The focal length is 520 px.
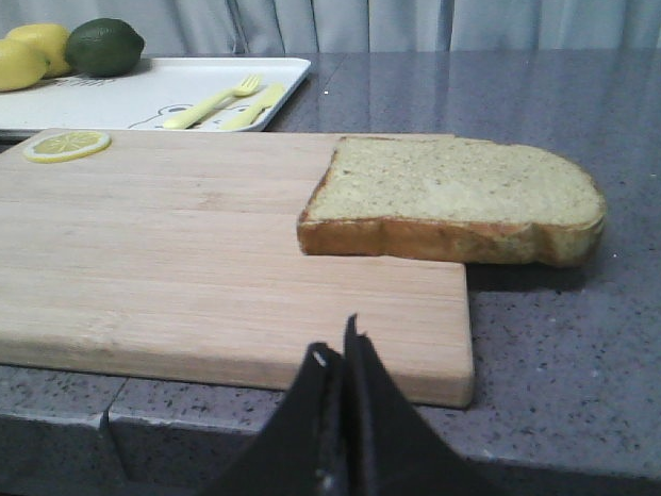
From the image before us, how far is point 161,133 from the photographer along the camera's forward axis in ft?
1.35

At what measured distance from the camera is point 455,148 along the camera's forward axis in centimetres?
31.1

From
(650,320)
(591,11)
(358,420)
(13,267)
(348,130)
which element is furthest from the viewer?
(591,11)

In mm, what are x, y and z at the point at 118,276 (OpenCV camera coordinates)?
(-98, 13, 243)

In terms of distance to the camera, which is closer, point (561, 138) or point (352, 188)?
point (352, 188)

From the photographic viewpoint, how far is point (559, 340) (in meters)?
0.22

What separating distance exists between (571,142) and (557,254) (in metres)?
0.21

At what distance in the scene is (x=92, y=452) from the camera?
200 mm

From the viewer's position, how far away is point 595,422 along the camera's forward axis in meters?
0.18

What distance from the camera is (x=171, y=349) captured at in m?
0.20

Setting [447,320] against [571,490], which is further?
[447,320]

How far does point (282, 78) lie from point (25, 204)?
357 mm

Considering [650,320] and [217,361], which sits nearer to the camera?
[217,361]

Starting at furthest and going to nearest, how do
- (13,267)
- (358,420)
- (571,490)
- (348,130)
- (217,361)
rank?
1. (348,130)
2. (13,267)
3. (217,361)
4. (571,490)
5. (358,420)

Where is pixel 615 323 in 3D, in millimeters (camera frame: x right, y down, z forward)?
(121, 32, 225)

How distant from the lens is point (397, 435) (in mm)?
77

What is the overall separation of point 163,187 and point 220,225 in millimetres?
68

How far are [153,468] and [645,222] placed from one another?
27.8 cm

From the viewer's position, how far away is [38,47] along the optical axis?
61.2cm

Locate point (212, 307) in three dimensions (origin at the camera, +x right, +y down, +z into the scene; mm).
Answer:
(-50, 25, 221)

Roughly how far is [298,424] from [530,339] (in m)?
0.16

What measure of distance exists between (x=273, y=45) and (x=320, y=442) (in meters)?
0.74

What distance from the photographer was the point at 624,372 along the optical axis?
7.91 inches
